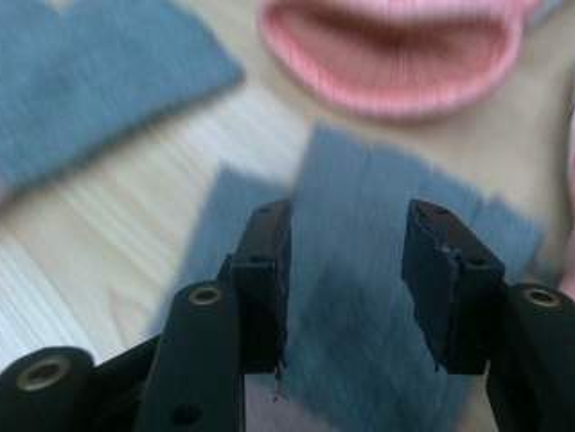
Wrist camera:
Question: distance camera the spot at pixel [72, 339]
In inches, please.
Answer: ~5.0in

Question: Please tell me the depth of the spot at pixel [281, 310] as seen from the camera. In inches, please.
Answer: ~2.9in

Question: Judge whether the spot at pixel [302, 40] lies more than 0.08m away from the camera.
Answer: Yes

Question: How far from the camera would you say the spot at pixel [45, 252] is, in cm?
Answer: ~14.0cm

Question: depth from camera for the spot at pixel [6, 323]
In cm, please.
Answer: ~12.9cm

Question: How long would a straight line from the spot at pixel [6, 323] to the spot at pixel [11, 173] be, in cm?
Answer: ~5.0cm

